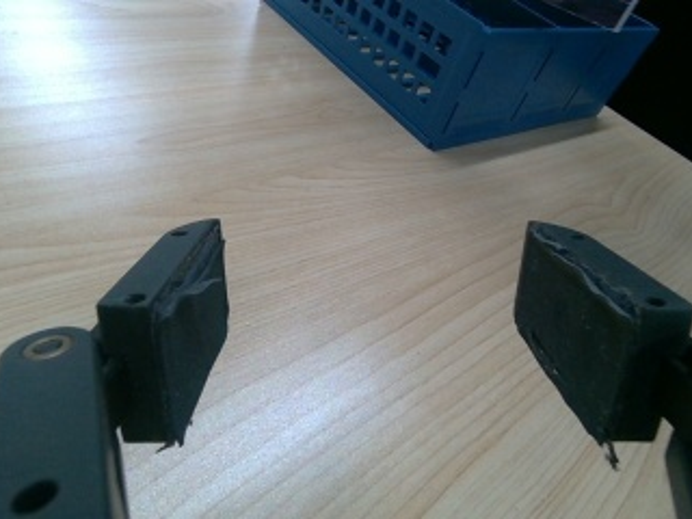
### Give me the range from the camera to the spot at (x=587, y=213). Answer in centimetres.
34.0 centimetres

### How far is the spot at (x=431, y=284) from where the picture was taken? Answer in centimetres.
24.8 centimetres

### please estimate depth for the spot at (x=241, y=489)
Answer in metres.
0.157 metres

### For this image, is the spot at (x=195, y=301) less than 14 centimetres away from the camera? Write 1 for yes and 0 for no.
1

